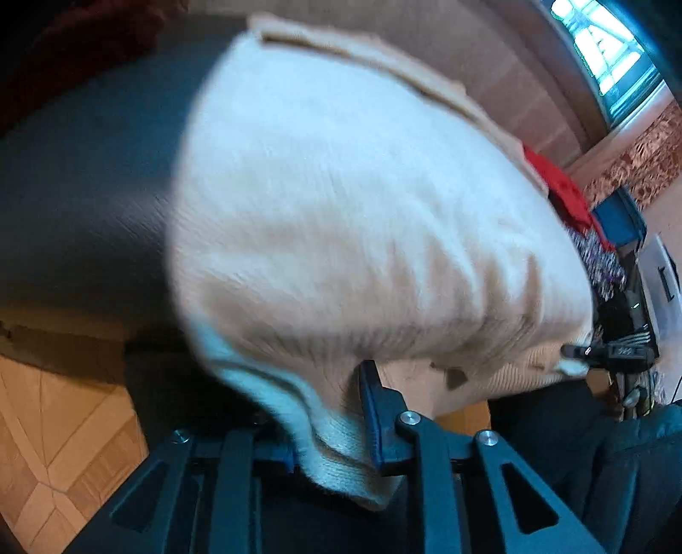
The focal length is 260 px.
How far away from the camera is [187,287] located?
0.057 meters

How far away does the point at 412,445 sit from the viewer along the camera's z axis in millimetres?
64

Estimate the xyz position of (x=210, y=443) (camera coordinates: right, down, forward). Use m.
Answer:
(-0.038, 0.046, 0.063)

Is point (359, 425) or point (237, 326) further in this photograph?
point (359, 425)

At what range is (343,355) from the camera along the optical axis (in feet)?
0.277

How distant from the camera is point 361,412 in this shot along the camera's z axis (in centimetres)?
8.9

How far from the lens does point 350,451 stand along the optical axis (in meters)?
0.081

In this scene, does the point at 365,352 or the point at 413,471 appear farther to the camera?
the point at 365,352

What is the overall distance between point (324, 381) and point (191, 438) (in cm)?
4.8

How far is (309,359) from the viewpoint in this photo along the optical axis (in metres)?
0.075

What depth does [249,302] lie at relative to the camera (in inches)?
2.43

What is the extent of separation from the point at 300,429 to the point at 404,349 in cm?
5.2

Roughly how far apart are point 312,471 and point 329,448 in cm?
1.1

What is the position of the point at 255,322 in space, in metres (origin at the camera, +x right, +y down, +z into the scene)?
(-0.021, 0.008, 0.063)

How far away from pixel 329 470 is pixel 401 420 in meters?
0.037

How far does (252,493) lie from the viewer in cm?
4.6
